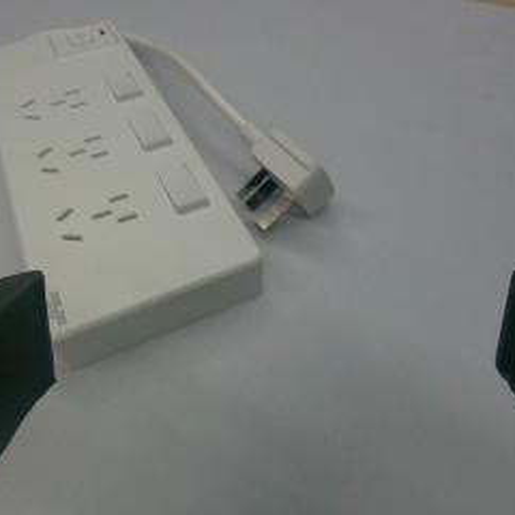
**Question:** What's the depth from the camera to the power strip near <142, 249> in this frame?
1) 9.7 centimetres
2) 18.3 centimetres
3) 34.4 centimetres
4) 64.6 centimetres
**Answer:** 2

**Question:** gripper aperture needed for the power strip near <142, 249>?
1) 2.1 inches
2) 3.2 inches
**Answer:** 2

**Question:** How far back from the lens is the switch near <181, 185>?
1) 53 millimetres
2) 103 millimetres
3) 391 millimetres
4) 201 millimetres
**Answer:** 4

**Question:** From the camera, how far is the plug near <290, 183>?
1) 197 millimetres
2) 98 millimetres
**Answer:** 1

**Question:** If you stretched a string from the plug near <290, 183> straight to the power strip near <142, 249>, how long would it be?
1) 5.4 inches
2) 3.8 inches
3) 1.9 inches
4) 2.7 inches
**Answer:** 4

